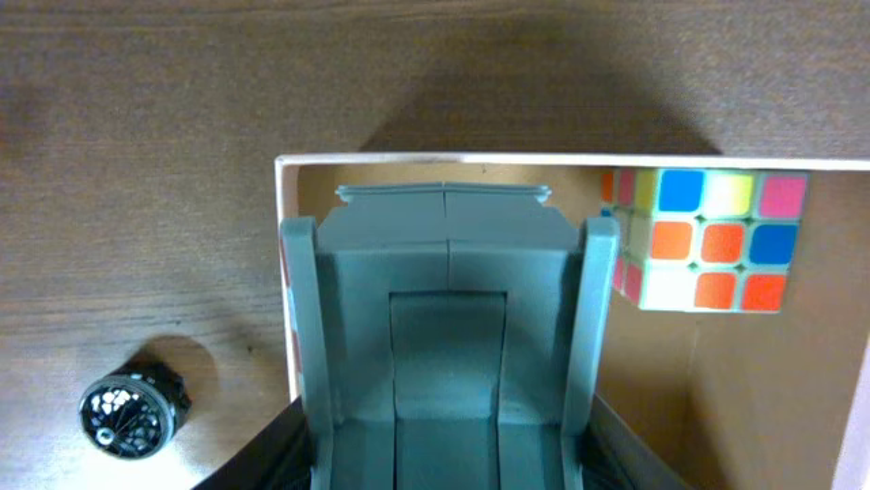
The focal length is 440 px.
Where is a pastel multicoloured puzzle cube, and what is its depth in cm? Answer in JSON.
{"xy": [708, 219], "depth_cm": 16.8}
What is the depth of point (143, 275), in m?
0.246
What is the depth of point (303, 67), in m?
0.218
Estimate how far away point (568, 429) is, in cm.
7.7
